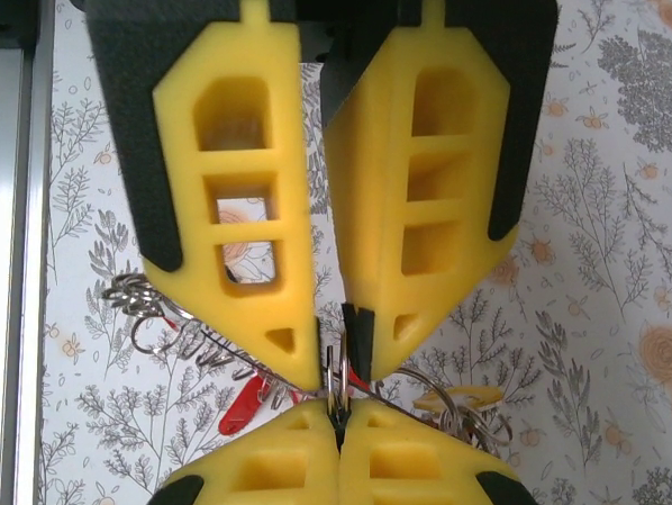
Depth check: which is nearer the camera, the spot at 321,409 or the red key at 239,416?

The spot at 321,409 is closest.

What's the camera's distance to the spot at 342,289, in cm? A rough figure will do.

31 centimeters from the camera.

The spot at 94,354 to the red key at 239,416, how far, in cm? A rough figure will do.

It comes to 10 centimeters.

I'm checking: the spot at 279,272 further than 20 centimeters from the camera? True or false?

False

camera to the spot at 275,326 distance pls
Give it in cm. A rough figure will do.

Estimated at 7 centimeters.

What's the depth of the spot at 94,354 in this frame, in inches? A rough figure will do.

I'd estimate 11 inches.

